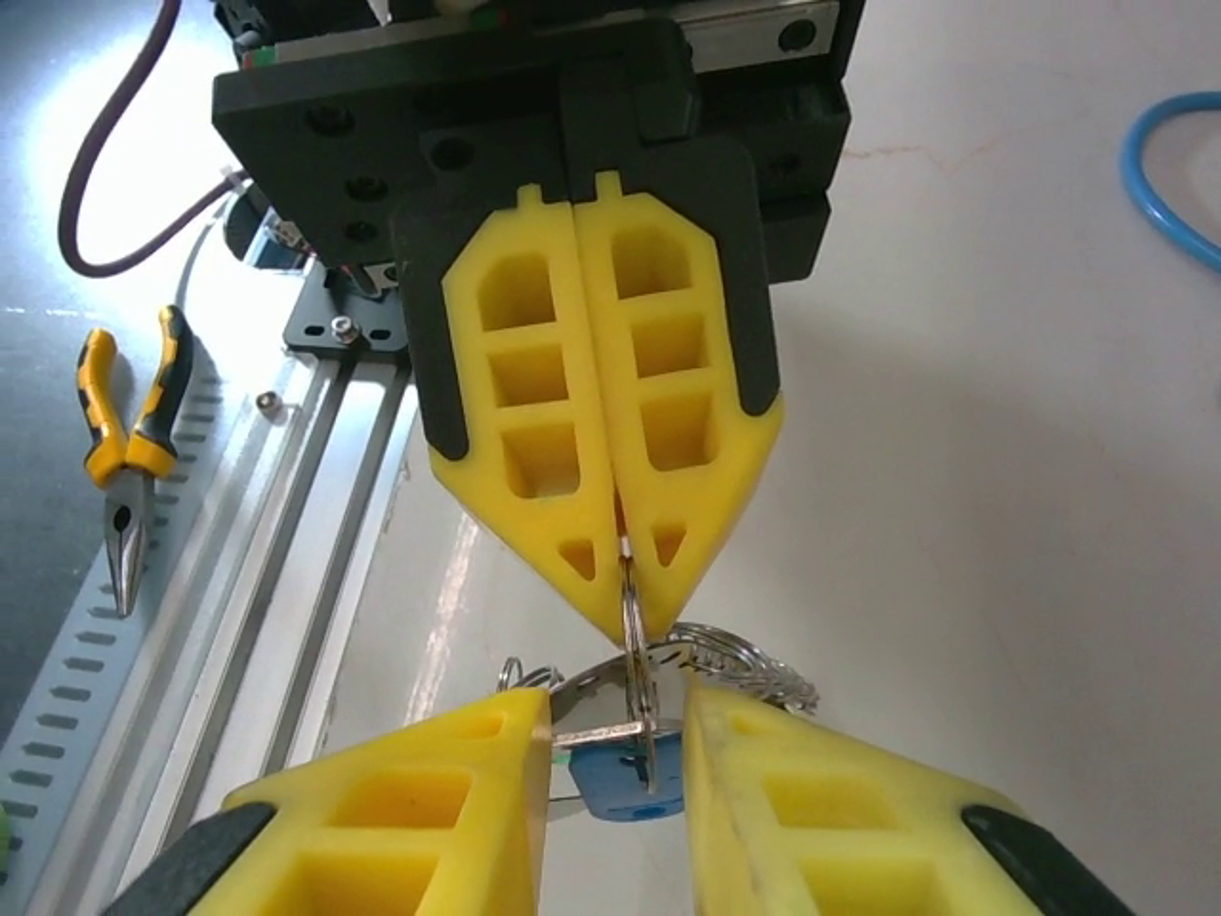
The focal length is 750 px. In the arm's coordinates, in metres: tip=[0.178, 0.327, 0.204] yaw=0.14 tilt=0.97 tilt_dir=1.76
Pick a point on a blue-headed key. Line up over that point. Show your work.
Blue-headed key: pixel (622, 781)
Spot straight below the gripper: (626, 751)
Error right in the picture ≈ -0.001 m
Error up in the picture ≈ -0.004 m
Picture right, in the arm's axes = (cos(yaw), sin(yaw)) = (cos(0.14), sin(0.14)) = (0.990, 0.140)
Picture up, in the arm's axes = (-sin(yaw), cos(yaw)) = (-0.140, 0.990)
Move = error right × picture right + error up × picture up = -0.001 × (0.990, 0.140) + (-0.004) × (-0.140, 0.990) = (0.000, -0.004) m
Target = tip + move = (0.178, 0.327) + (0.000, -0.004) = (0.178, 0.323) m
Length of the move = √(0.000² + (-0.004)²) = 0.004 m
Lined up before moving (within 0.02 m)? 0.004 < 0.02, so yes
